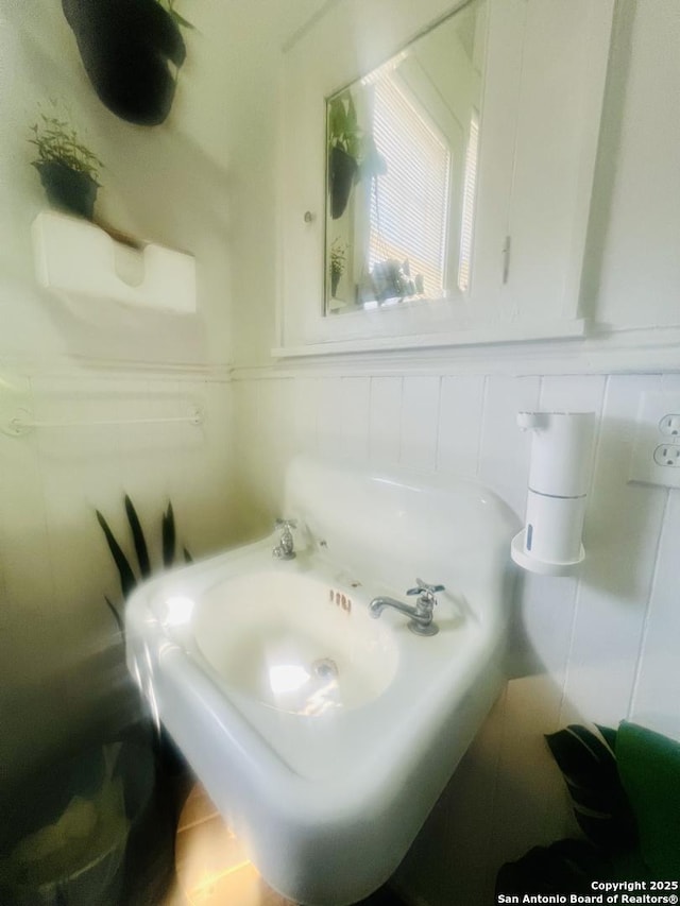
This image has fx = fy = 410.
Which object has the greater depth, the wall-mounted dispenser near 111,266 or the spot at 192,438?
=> In terms of distance to the camera, between the wall-mounted dispenser near 111,266 and the spot at 192,438 the larger belongs to the spot at 192,438.
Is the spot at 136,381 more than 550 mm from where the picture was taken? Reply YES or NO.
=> YES.
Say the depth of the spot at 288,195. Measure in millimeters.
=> The depth of the spot at 288,195 is 742 mm.
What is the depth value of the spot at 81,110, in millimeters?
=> In camera coordinates, the spot at 81,110 has a depth of 670 mm.
